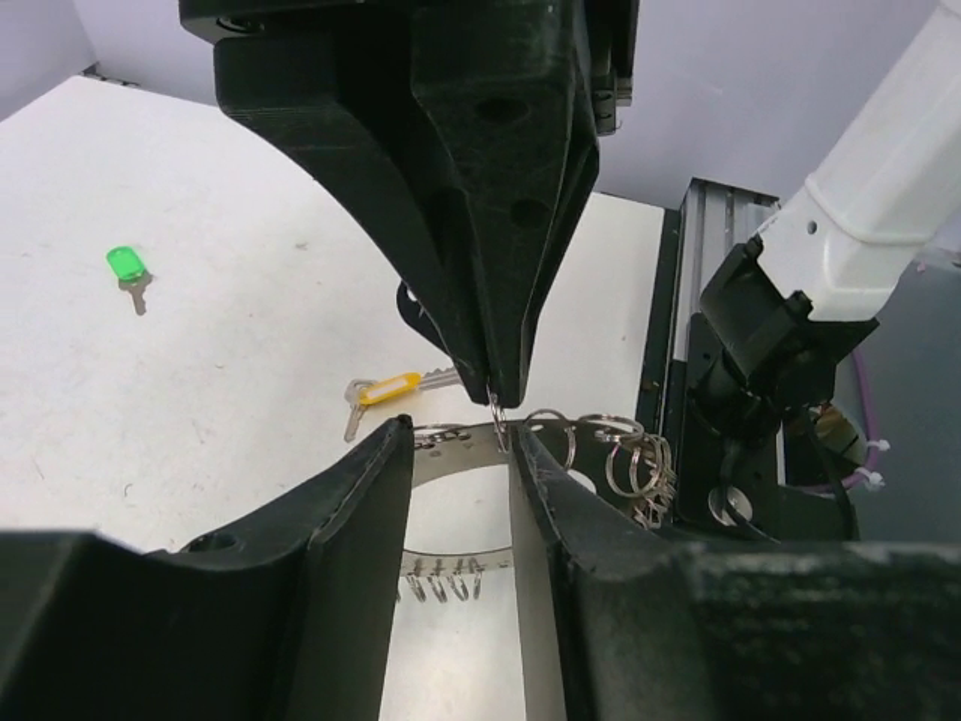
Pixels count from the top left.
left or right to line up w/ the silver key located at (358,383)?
Left.
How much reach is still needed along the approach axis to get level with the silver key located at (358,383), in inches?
7.5 in.
